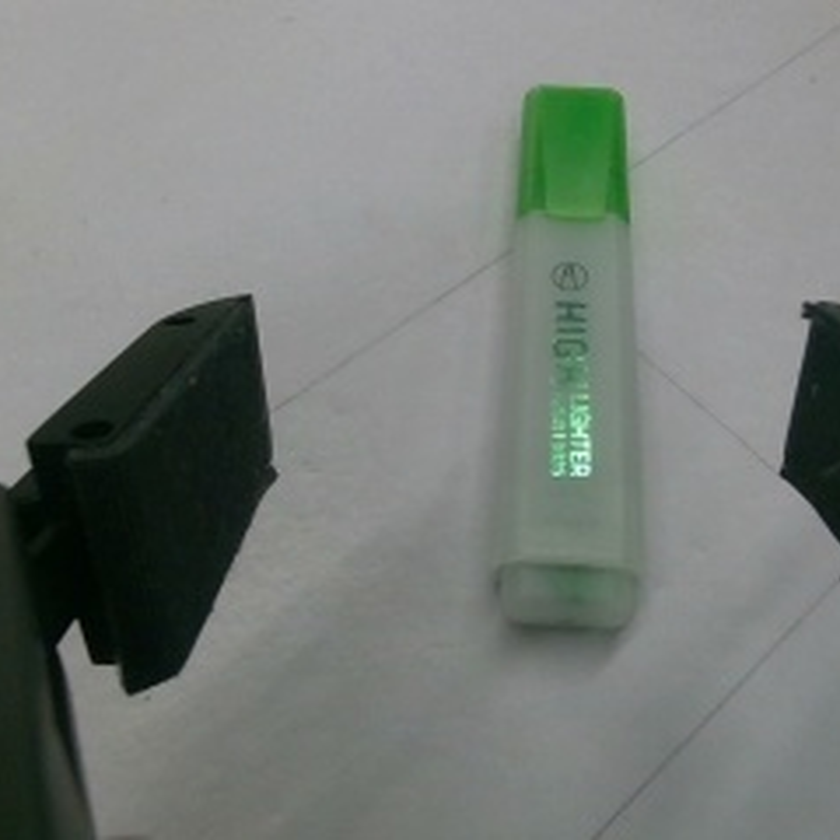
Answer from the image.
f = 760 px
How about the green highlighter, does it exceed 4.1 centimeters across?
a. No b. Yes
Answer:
a
